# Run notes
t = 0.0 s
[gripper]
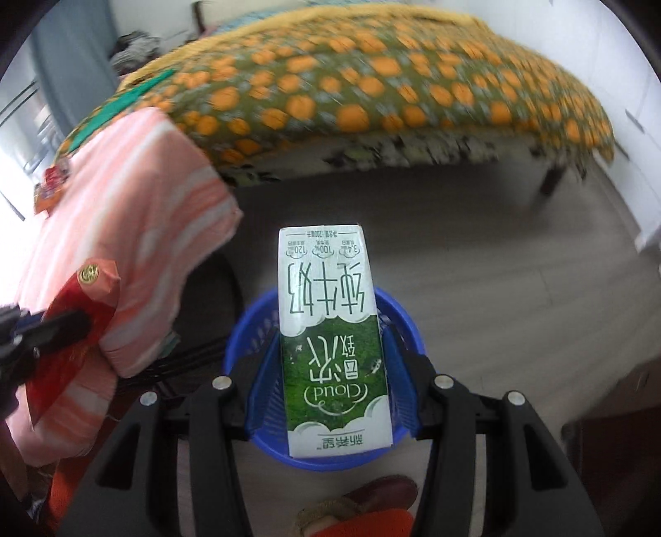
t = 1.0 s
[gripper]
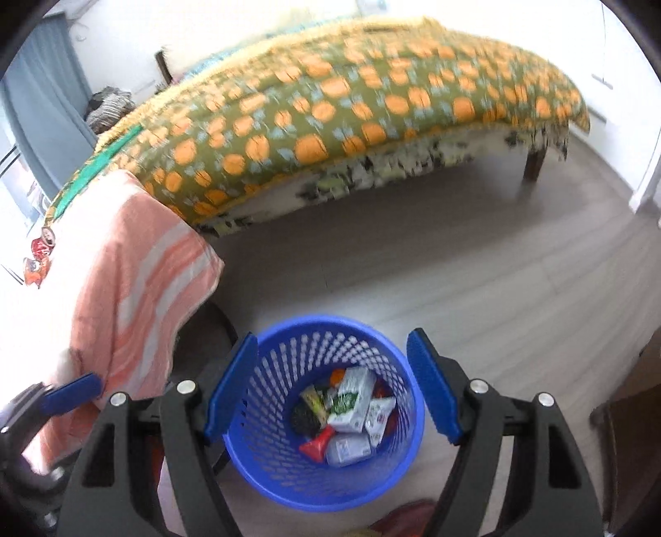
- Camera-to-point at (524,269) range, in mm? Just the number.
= 540
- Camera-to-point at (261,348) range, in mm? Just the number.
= 330
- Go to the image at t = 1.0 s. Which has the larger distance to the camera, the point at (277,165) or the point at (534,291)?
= point at (534,291)
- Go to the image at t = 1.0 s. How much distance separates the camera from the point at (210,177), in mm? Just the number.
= 388
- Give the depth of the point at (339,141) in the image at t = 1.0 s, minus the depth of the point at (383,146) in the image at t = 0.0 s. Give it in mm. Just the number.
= -136
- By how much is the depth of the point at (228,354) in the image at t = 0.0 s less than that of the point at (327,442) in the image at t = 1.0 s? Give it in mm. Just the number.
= 91
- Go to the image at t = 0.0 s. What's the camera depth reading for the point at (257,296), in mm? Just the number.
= 620
